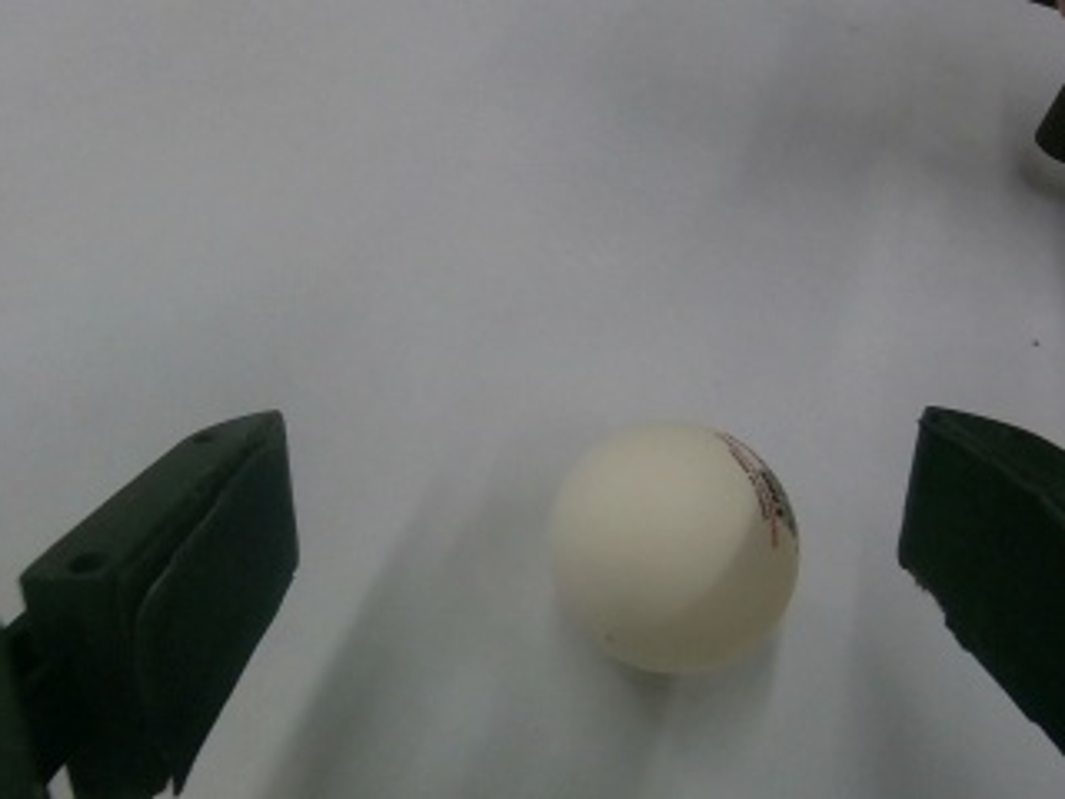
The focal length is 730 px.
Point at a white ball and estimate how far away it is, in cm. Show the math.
Pixel: (673, 544)
Edges: (550, 549), (800, 549)
Span in the image = 800 - 550 = 250 px
Physical span ≈ 3.8 cm
Depth = focal length × physical span / span in the image = 730 × 3.8 / 250 = 11.1 cm
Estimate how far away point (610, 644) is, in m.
0.110
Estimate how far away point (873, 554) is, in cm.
14.6
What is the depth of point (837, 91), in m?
0.259
